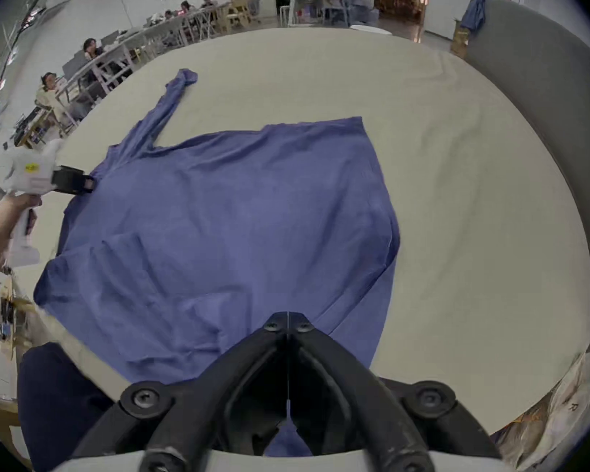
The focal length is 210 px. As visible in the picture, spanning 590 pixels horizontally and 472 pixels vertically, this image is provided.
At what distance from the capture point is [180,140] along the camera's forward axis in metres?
0.300

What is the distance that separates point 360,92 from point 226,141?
0.918 feet

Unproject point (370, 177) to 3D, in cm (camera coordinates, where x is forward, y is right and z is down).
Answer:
(23.8, 9.5, -7.1)

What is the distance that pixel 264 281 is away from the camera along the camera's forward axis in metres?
0.196

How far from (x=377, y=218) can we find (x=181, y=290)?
0.751 ft

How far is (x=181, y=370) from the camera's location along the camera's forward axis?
0.545ft

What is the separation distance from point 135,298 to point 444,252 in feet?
1.187

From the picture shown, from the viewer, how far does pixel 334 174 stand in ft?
0.796

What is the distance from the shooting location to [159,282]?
0.655 ft

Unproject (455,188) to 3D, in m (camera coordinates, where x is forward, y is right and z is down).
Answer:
(0.228, 0.226, -0.063)

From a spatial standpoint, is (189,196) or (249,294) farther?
(189,196)

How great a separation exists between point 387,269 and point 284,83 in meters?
0.413

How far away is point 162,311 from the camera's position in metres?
0.185

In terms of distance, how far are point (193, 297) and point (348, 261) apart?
16.2 centimetres

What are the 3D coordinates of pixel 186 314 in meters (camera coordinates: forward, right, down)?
(0.183, -0.110, 0.082)

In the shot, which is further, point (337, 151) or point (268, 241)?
point (337, 151)

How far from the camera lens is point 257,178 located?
9.70 inches

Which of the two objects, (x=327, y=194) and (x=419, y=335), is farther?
(x=327, y=194)

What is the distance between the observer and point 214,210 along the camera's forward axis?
0.230 metres

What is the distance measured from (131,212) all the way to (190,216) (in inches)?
4.34

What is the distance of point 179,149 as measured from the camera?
28.4 cm
